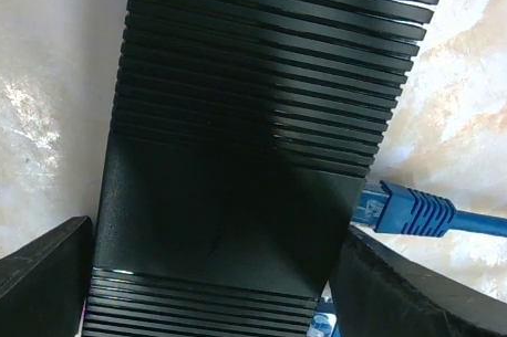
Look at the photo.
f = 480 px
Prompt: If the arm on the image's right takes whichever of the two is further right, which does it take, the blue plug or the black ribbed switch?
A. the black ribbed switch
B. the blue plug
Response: B

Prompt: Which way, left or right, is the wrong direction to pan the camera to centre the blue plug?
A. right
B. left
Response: B

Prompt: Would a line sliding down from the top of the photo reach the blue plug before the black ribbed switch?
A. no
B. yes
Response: A

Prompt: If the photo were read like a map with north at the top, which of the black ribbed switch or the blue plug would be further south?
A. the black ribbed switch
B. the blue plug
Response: B

